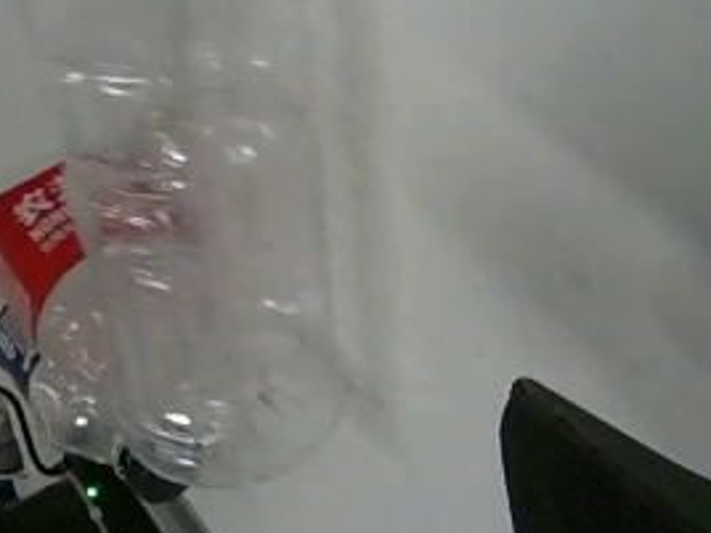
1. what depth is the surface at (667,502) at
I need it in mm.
99 millimetres
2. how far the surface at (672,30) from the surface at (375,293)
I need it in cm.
12.3 centimetres
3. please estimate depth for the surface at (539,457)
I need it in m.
0.134 metres
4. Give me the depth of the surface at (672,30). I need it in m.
0.157 metres
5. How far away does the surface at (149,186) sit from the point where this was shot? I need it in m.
0.249 metres
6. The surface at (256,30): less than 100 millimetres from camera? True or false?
False
